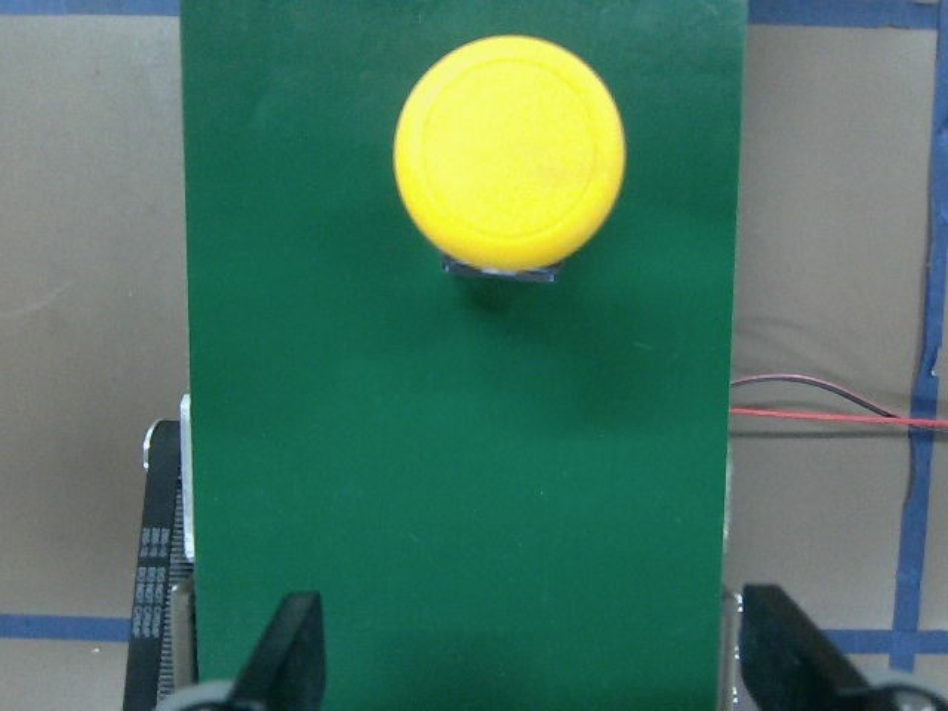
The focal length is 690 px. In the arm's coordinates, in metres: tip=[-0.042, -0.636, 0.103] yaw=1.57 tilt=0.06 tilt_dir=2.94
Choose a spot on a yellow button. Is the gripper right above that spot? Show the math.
Yellow button: pixel (510, 151)
Where the gripper would land: (518, 556)
Gap right in the picture: about -0.004 m
Gap up in the picture: about 0.097 m
Picture right, in the arm's axes = (cos(yaw), sin(yaw)) = (cos(1.57), sin(1.57)) = (0.001, 1.000)
Picture up, in the arm's axes = (-sin(yaw), cos(yaw)) = (-1.000, 0.001)
Move = gap right * picture right + gap up * picture up = -0.004 * (0.001, 1.000) + 0.097 * (-1.000, 0.001) = (-0.097, -0.004) m
Target = tip + move = (-0.042, -0.636) + (-0.097, -0.004) = (-0.139, -0.640) m
Length of the move = sqrt((-0.097)^2 + (-0.004)^2) = 0.097 m
Lined up (within 0.02 m)? 0.097 >= 0.02, so no
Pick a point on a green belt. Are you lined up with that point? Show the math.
Green belt: pixel (446, 491)
Where the gripper would land: (518, 556)
Gap right in the picture: about -0.020 m
Gap up in the picture: about 0.019 m
Picture right, in the arm's axes = (cos(yaw), sin(yaw)) = (cos(1.57), sin(1.57)) = (0.001, 1.000)
Picture up, in the arm's axes = (-sin(yaw), cos(yaw)) = (-1.000, 0.001)
Move = gap right * picture right + gap up * picture up = -0.020 * (0.001, 1.000) + 0.019 * (-1.000, 0.001) = (-0.019, -0.020) m
Target = tip + move = (-0.042, -0.636) + (-0.019, -0.020) = (-0.061, -0.656) m
Length of the move = sqrt((-0.019)^2 + (-0.020)^2) = 0.028 m
Lined up (within 0.02 m)? 0.028 >= 0.02, so no
